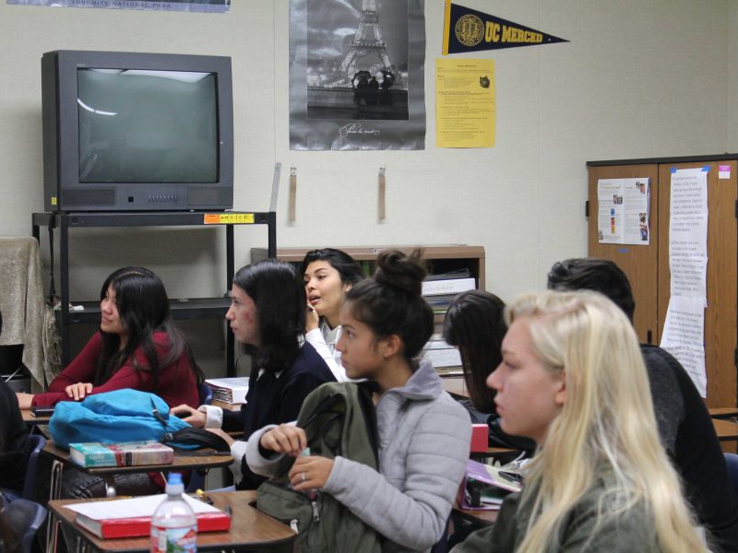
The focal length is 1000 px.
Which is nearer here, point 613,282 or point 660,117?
point 613,282

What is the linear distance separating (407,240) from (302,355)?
2512 millimetres

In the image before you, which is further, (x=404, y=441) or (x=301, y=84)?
(x=301, y=84)

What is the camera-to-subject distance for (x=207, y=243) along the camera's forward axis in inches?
192

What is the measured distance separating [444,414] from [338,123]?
3055 millimetres

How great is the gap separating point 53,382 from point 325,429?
2.05 m

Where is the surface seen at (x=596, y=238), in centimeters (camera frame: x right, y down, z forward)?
(125, -21, 552)

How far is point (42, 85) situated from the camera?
4354mm

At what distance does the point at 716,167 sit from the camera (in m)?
4.79

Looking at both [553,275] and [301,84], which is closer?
[553,275]

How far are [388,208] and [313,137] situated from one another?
547 millimetres

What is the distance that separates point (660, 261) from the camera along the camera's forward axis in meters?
5.08

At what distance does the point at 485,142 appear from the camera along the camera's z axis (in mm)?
5350

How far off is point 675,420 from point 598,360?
103 centimetres

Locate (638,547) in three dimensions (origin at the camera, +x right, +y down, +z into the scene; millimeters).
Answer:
(381, 383, 1417)

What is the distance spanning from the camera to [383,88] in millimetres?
5119

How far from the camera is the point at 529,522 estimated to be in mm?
1539

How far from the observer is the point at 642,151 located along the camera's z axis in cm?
567

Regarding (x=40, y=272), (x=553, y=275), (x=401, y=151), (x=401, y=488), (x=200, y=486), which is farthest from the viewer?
(x=401, y=151)

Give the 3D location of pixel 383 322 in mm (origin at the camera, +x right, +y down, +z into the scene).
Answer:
(33, 104, 2280)

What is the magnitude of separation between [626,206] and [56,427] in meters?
3.34

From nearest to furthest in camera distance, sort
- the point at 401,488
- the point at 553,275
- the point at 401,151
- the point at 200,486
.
the point at 401,488
the point at 553,275
the point at 200,486
the point at 401,151

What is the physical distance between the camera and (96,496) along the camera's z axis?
130 inches
